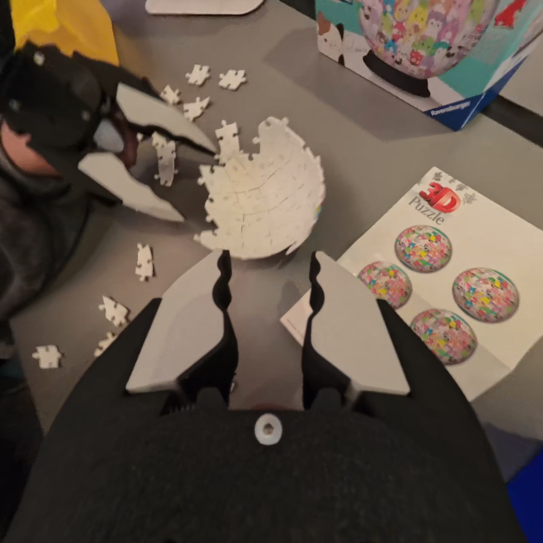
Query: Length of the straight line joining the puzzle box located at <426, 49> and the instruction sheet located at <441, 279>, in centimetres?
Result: About 19.2 cm apart.
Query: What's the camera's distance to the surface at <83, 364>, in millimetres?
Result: It's 272 mm away.
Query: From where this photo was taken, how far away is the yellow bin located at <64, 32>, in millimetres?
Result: The camera is 274 mm from the yellow bin located at <64, 32>.
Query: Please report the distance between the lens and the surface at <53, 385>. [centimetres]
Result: About 27.6 cm from the camera.
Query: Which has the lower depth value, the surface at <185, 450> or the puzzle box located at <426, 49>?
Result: The surface at <185, 450>.
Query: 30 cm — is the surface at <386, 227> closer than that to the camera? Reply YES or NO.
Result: YES
